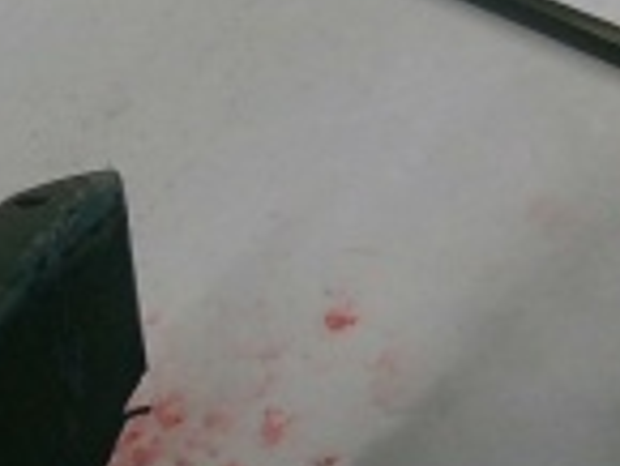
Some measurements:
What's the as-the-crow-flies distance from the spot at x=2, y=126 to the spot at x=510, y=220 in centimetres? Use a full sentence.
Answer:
The spot at x=2, y=126 and the spot at x=510, y=220 sit about 9.7 centimeters from each other.
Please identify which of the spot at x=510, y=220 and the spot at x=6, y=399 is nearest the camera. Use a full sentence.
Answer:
Comparing the spot at x=510, y=220 and the spot at x=6, y=399, the smaller distance from the camera belongs to the spot at x=6, y=399.
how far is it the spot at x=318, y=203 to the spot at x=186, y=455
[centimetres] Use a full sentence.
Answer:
The direct distance between the spot at x=318, y=203 and the spot at x=186, y=455 works out to 4.3 centimeters.
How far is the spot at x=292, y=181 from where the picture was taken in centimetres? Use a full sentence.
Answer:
In this image, the depth of the spot at x=292, y=181 is roughly 15.0 centimeters.
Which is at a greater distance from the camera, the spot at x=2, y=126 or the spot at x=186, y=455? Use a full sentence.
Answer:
Ranking the spot at x=2, y=126 and the spot at x=186, y=455 by depth, the farther comes out as the spot at x=2, y=126.
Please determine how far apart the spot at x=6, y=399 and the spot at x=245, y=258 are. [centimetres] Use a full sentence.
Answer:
The 3D distance between the spot at x=6, y=399 and the spot at x=245, y=258 comes to 6.7 centimeters.
